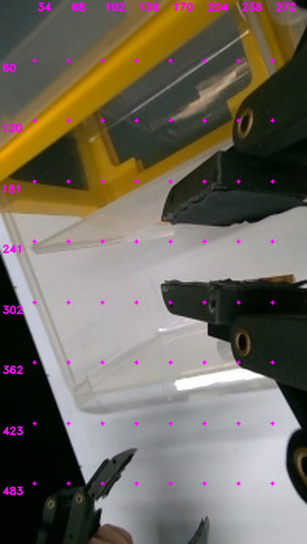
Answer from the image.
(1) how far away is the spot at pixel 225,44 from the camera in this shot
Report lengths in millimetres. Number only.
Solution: 174
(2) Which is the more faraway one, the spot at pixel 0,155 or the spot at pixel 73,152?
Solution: spot at pixel 73,152
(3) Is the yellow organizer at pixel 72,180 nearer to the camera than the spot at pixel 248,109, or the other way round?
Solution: spot at pixel 248,109
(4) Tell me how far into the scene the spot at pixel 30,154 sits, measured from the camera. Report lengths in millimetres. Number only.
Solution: 131
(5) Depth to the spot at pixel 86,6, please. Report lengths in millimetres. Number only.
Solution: 86
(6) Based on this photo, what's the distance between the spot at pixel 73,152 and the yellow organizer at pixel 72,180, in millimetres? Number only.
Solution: 22
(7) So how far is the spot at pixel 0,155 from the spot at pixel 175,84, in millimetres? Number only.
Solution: 113
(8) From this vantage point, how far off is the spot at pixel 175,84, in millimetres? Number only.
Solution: 192
